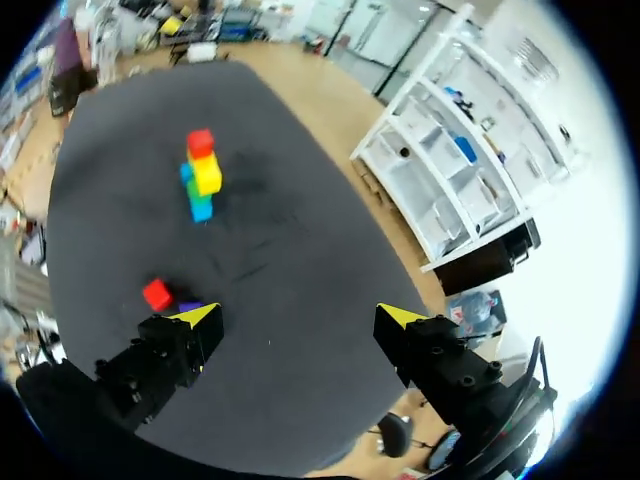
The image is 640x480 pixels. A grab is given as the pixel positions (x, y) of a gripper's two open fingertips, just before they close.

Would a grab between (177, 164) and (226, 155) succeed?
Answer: Yes

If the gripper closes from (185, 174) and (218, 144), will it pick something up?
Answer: Yes

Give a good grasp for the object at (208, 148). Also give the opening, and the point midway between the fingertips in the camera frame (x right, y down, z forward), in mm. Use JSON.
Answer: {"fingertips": [[185, 164], [219, 157]], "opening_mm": 51, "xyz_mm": [-149, -105, 265]}

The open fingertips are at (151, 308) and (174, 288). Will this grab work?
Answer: Yes

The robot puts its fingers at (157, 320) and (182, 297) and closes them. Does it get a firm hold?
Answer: No

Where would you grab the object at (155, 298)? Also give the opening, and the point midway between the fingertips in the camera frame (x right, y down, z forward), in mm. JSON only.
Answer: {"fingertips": [[144, 309], [180, 284]], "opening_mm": 72, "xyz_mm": [-206, 90, 239]}

